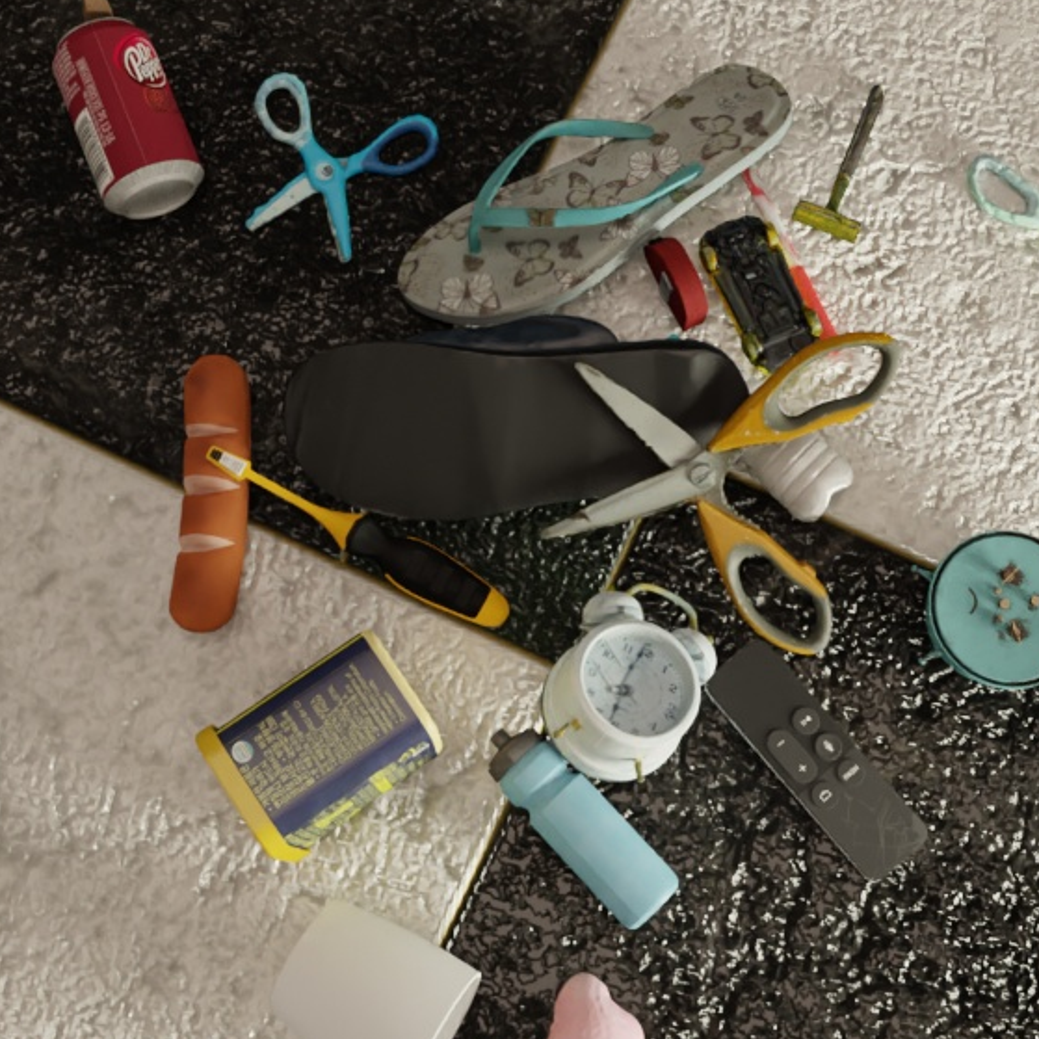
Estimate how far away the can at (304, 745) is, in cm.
91.7
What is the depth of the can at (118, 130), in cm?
104.8
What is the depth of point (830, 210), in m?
1.043
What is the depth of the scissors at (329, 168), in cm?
106.7
